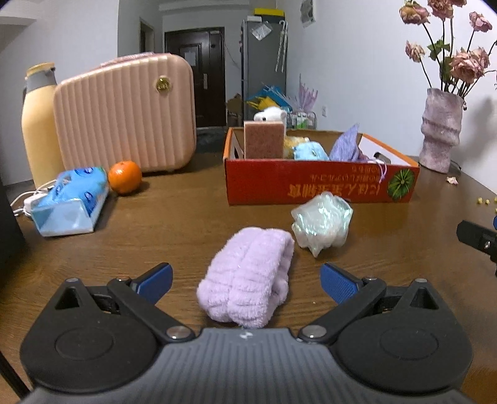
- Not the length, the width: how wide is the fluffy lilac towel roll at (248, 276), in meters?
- Roughly 0.07 meters.
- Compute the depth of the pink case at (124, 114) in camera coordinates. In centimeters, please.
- 36 centimeters, roughly.
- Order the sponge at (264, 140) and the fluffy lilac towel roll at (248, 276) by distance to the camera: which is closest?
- The fluffy lilac towel roll is closer.
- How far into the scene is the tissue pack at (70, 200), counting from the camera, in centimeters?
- About 24 centimeters from the camera.
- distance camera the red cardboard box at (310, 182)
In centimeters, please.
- 32 centimeters, roughly.
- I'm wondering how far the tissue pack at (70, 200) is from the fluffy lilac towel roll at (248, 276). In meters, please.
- The distance is about 0.26 meters.
